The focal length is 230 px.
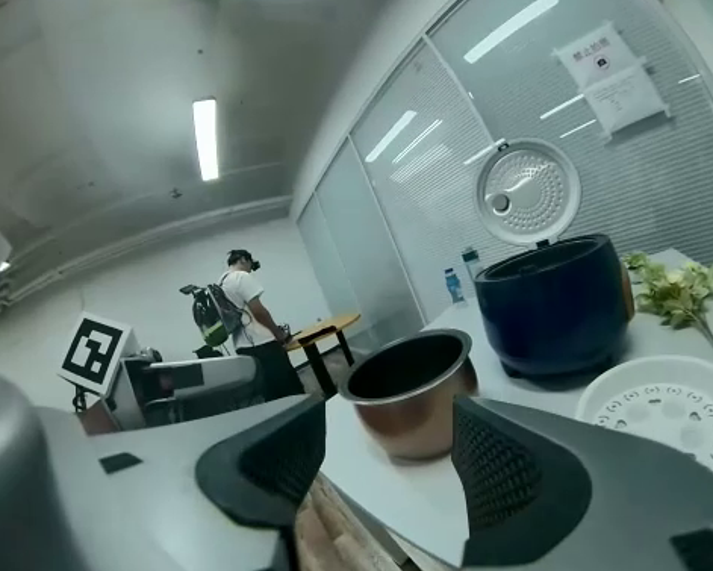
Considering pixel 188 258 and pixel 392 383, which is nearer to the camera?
pixel 392 383

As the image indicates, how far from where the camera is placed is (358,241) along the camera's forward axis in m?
2.439

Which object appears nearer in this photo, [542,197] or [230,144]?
[542,197]

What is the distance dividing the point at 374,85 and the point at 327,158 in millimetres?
1007

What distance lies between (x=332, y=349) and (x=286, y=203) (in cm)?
251.7

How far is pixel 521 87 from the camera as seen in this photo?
73.0 centimetres

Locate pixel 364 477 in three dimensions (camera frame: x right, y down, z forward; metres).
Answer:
(0.005, 0.309, 0.306)

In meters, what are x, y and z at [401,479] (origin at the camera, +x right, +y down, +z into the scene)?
(0.060, 0.287, 0.274)

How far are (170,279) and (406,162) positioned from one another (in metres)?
3.566

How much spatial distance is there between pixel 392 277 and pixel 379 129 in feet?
4.283

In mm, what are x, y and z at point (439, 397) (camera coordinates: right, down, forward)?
(104, 145, 263)

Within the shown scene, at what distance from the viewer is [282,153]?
3.240 meters

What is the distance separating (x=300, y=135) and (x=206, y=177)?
1264 mm

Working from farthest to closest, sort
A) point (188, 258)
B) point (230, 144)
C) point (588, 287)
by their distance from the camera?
point (188, 258), point (230, 144), point (588, 287)

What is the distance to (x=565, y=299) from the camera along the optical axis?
0.815ft

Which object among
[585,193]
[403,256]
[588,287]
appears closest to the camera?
[588,287]

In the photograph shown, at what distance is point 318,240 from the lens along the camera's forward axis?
3.291m

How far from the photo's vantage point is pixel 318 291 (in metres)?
3.824

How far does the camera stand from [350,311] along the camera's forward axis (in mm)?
3195

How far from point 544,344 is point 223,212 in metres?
3.867

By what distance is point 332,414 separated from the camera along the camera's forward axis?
548 mm

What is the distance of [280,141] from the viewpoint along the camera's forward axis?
119.80 inches

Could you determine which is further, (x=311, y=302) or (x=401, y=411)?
(x=311, y=302)
